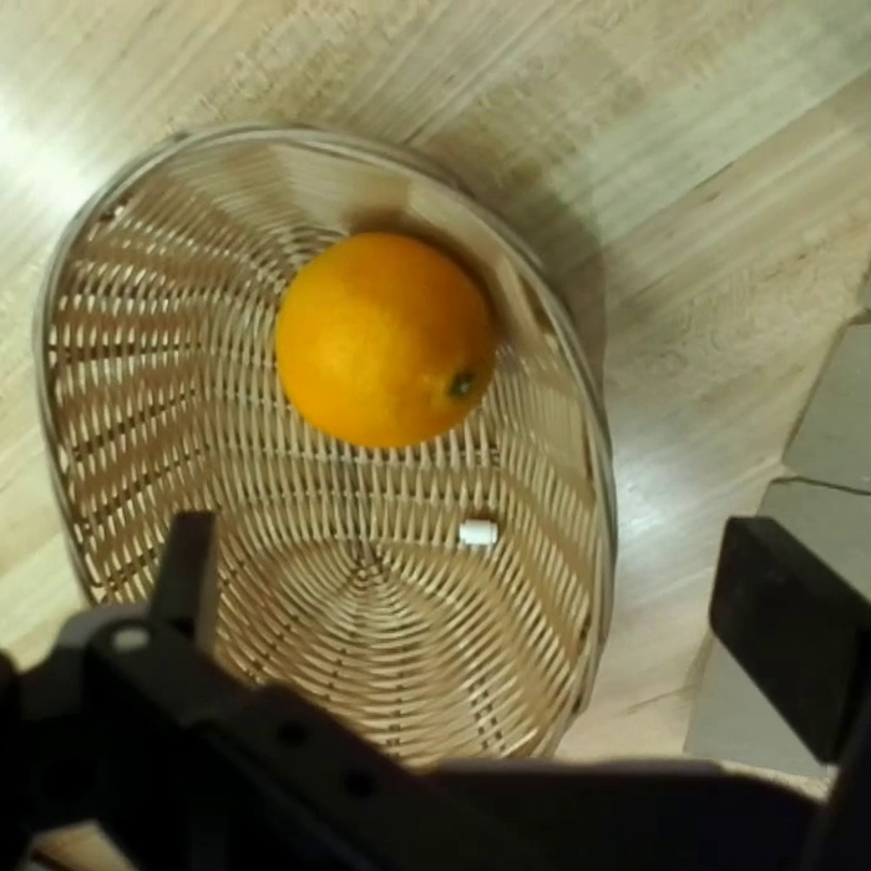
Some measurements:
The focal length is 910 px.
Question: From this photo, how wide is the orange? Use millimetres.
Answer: Something like 56 mm.

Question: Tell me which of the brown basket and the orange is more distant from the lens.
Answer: The brown basket sits farther back.

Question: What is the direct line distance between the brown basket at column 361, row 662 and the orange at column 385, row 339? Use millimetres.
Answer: Straight line: 145 mm.

